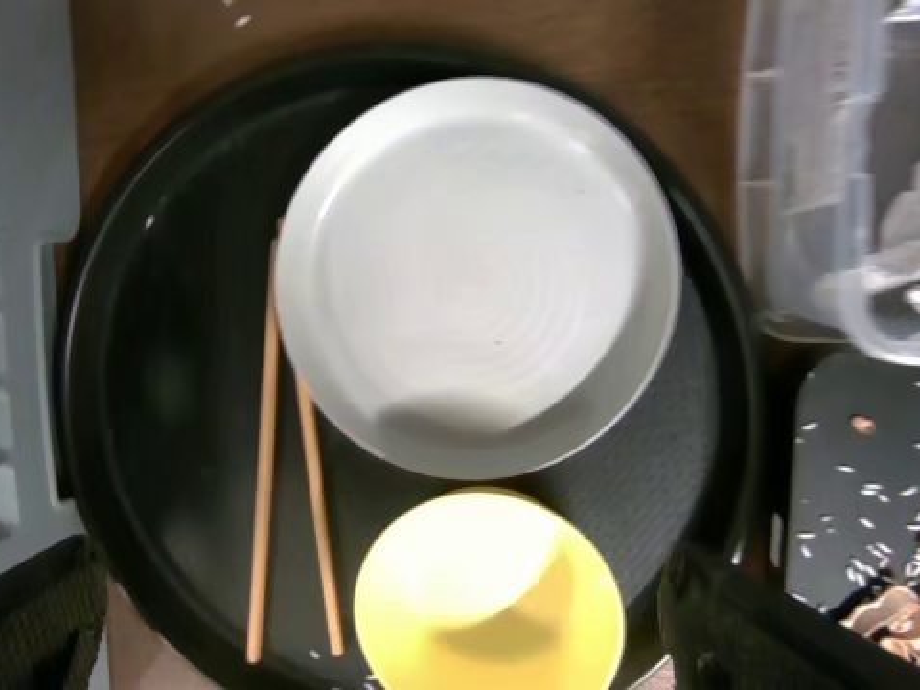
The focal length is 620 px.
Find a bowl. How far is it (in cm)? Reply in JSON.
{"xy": [489, 602], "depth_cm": 32.5}
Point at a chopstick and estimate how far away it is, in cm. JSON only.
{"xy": [273, 322], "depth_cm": 33.4}
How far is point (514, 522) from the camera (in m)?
0.32
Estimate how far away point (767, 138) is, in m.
0.27
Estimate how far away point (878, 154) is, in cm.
26.7
